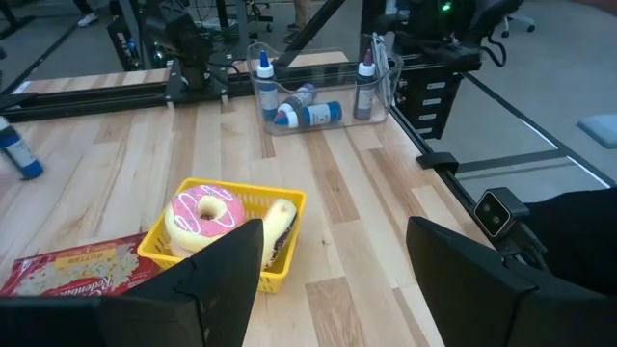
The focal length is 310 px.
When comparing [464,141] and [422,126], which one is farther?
[464,141]

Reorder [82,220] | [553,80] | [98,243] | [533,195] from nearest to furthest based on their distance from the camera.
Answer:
[98,243] → [82,220] → [533,195] → [553,80]

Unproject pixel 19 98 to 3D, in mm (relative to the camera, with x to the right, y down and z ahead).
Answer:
(-587, -157, 624)

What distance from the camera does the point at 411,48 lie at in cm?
77.1

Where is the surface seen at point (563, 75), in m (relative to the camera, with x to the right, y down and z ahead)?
(2.206, -0.881, 2.692)

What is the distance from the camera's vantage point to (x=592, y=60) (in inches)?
114.72

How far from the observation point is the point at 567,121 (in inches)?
84.22

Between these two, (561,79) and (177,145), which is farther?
(561,79)

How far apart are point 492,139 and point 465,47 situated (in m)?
1.518

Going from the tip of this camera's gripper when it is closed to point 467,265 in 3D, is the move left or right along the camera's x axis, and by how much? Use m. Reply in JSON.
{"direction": "right", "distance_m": 0.027}

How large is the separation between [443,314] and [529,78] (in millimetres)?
3288

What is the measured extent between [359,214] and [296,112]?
0.731 ft

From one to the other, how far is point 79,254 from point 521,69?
3.432m

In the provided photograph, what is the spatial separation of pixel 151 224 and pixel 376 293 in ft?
0.970

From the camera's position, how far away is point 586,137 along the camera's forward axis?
199.9 centimetres

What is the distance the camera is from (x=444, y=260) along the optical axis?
0.082 meters

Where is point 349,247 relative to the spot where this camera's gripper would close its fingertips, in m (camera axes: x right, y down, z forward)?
(0.037, 0.067, 0.270)

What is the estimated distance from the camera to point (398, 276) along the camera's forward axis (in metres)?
0.349

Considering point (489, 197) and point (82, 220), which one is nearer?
point (489, 197)

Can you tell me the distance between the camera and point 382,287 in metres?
0.339

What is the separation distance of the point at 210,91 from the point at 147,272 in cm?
40.3

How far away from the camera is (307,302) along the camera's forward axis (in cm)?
32.8

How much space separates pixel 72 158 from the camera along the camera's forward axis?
0.513 meters

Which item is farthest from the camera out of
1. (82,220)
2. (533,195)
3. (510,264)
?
(533,195)

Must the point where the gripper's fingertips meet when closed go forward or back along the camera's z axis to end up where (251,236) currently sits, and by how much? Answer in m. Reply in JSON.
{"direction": "back", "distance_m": 0.021}

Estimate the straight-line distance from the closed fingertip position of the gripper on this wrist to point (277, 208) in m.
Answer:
0.211

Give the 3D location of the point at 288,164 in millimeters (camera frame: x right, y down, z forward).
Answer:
(-35, -19, 495)
